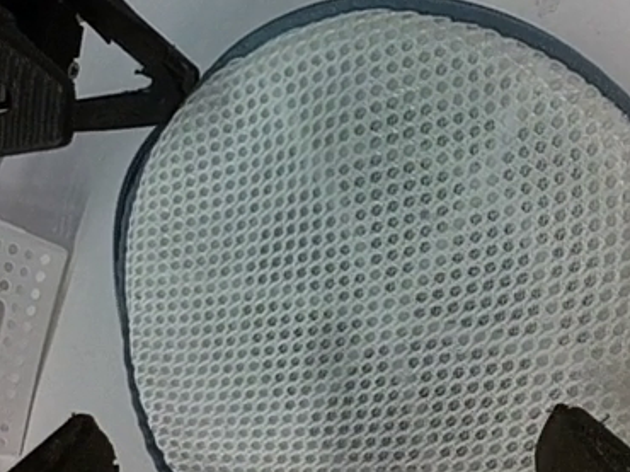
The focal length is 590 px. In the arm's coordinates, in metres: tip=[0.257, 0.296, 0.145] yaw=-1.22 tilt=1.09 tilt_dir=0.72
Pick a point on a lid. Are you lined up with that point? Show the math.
Lid: at (406, 275)
Going straight down, the gripper lands at: (436, 445)
Error right in the image ≈ -0.002 m
Error up in the image ≈ 0.042 m
Image right, in the arm's axes = (cos(yaw), sin(yaw)) = (cos(-1.22), sin(-1.22)) = (0.344, -0.939)
Image up, in the arm's axes = (-sin(yaw), cos(yaw)) = (0.939, 0.344)
Move = error right × image right + error up × image up = -0.002 × (0.344, -0.939) + 0.042 × (0.939, 0.344) = (0.039, 0.016) m
Goal = tip + move = (0.257, 0.296) + (0.039, 0.016) = (0.296, 0.312) m
Length of the move = √(0.039² + 0.016²) = 0.042 m
Lined up (within 0.02 m)? 0.042 ≥ 0.02, so no
